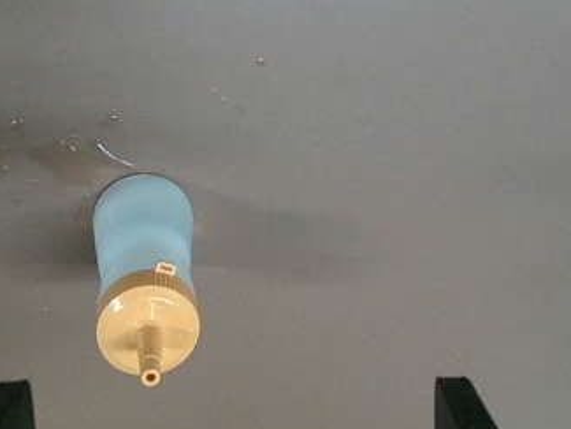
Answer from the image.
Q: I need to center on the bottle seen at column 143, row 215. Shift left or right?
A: left
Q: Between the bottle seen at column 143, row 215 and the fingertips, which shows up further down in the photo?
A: the fingertips
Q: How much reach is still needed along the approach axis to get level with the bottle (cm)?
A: 27.8 cm
